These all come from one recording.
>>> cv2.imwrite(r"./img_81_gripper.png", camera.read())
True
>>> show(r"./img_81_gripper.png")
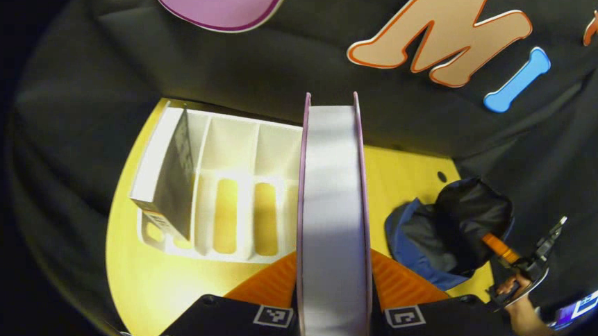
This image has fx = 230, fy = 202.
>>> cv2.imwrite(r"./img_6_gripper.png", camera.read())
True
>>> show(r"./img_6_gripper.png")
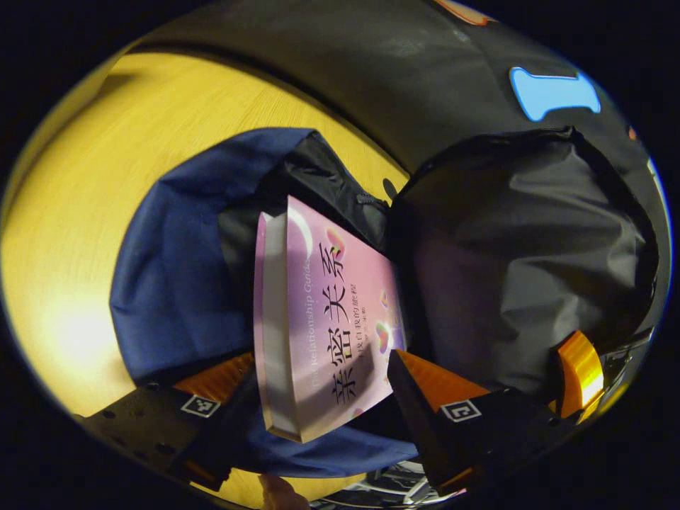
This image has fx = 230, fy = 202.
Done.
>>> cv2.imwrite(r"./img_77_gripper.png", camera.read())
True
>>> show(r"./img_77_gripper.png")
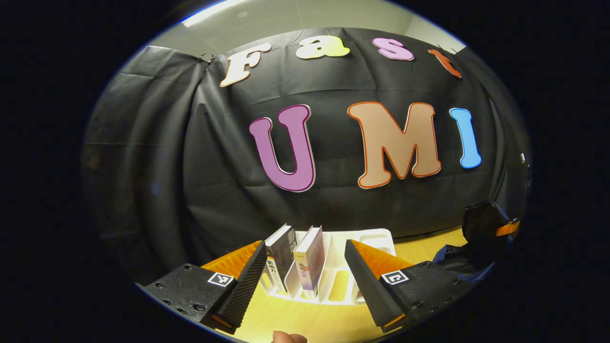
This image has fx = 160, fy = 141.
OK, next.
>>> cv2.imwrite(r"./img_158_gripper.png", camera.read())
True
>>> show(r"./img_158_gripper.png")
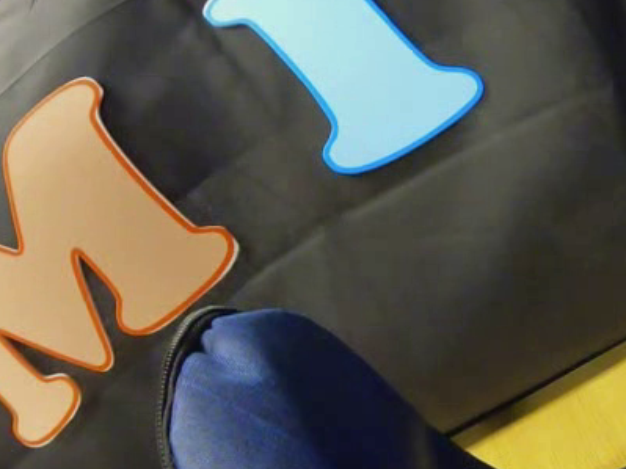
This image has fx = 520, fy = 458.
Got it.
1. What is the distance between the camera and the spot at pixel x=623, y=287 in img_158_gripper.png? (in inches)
Along the camera's viewing axis, the spot at pixel x=623, y=287 in img_158_gripper.png is 17.9 inches out.
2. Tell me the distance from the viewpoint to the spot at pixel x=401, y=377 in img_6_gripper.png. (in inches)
The spot at pixel x=401, y=377 in img_6_gripper.png lies at roughly 4.4 inches from the camera.
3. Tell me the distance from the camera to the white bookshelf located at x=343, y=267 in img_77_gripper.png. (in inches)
The white bookshelf located at x=343, y=267 in img_77_gripper.png has a depth from the camera of 17.4 inches.
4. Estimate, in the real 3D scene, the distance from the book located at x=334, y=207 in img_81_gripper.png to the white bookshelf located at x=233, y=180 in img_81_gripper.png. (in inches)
The straight-line distance between the book located at x=334, y=207 in img_81_gripper.png and the white bookshelf located at x=233, y=180 in img_81_gripper.png is 15.7 inches.
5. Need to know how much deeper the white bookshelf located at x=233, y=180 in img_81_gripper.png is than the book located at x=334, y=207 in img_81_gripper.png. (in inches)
Along the depth axis, the white bookshelf located at x=233, y=180 in img_81_gripper.png lies beyond the book located at x=334, y=207 in img_81_gripper.png by 14.3 inches.
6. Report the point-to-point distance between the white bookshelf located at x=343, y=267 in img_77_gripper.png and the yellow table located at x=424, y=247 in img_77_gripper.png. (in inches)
The segment joining the white bookshelf located at x=343, y=267 in img_77_gripper.png and the yellow table located at x=424, y=247 in img_77_gripper.png has a length of 14.1 inches.
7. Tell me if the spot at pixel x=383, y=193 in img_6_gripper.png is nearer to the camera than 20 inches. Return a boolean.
true
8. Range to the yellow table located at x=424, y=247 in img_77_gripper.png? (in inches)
Looking through the camera, the yellow table located at x=424, y=247 in img_77_gripper.png is about 16.3 inches away.
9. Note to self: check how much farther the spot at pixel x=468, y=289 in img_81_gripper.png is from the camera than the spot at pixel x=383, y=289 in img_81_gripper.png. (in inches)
Behind the spot at pixel x=383, y=289 in img_81_gripper.png, at a greater camera distance, sits the spot at pixel x=468, y=289 in img_81_gripper.png, by 16.3 inches.
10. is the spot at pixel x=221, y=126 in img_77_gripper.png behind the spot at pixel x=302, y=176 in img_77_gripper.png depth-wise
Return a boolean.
true
